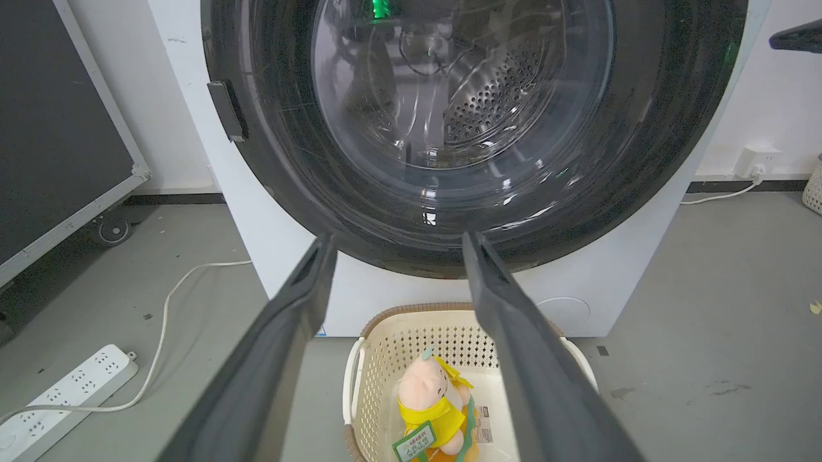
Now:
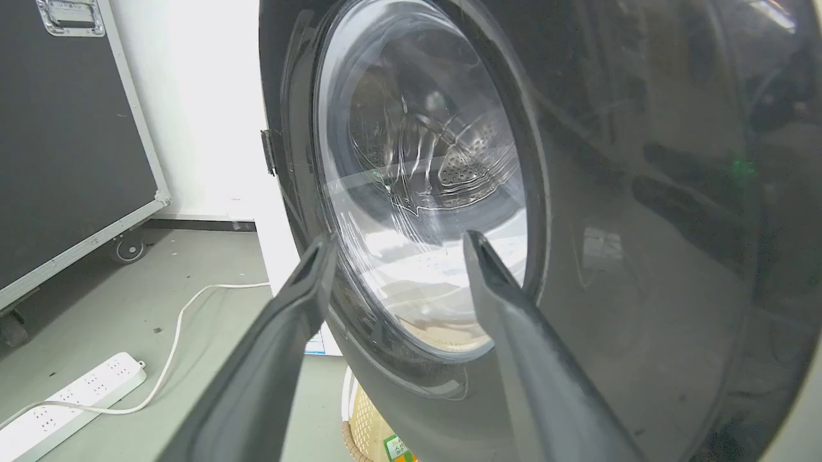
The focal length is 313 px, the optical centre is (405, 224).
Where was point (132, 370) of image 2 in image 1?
[121, 363]
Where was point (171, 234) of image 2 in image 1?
[157, 211]
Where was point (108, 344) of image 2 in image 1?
[97, 334]
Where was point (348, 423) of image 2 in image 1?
[351, 427]
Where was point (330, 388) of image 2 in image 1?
[333, 373]
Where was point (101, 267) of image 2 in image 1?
[86, 252]
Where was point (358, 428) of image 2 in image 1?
[363, 425]
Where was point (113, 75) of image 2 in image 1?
[62, 35]
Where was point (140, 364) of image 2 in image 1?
[130, 356]
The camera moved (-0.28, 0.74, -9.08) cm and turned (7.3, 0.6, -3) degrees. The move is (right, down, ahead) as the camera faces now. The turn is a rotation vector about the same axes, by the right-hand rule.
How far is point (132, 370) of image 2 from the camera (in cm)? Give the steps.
Match in image 1: (121, 363)
Lens distortion: too large to triangulate
Estimated depth ≈ 63.8 cm
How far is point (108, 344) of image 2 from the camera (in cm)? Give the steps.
Match in image 1: (97, 334)
Lens distortion: too large to triangulate
Estimated depth ≈ 73.5 cm
